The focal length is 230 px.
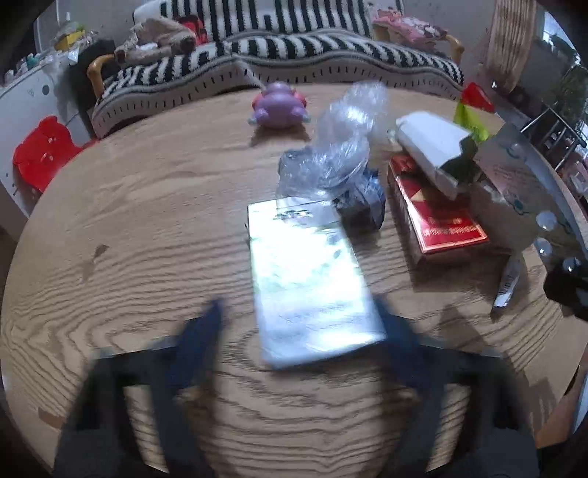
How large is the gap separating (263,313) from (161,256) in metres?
0.09

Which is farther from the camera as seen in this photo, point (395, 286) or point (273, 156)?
point (273, 156)

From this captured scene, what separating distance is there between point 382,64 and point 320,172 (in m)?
0.86

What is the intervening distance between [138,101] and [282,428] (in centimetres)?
93.6

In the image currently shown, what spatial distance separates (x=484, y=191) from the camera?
0.351ft

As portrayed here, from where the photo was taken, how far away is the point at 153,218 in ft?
0.54

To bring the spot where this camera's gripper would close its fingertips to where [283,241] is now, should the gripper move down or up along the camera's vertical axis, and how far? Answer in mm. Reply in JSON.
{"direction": "up", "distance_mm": 33}

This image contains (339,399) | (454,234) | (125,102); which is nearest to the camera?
(339,399)

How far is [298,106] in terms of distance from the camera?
0.21m

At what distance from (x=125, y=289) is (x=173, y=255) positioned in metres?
0.05

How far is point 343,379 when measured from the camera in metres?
0.10

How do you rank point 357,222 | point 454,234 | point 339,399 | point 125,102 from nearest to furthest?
point 339,399 → point 454,234 → point 357,222 → point 125,102

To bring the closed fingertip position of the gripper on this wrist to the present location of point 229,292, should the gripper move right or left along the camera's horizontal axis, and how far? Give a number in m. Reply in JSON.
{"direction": "left", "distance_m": 0.039}

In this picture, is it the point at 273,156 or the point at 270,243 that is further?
the point at 273,156

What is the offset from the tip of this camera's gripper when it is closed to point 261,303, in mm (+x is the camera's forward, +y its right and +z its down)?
(-17, -17, 0)

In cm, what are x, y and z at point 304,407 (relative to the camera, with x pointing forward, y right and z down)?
(9.2, 0.5, 8.7)

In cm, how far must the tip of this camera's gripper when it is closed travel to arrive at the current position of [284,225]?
4.3

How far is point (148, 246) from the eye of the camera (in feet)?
0.49

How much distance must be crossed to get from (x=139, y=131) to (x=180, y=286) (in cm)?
30.1

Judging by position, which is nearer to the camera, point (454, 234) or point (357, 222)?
point (454, 234)

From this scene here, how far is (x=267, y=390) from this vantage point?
9.8cm

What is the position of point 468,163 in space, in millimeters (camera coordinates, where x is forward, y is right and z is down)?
(106, 110, -47)

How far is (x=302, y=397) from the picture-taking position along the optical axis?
95mm

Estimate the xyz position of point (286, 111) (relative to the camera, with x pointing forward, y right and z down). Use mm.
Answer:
(210, -9, -132)

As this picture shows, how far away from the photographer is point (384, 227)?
0.15 m

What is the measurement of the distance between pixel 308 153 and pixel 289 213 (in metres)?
0.04

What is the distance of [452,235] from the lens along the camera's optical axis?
0.12 meters
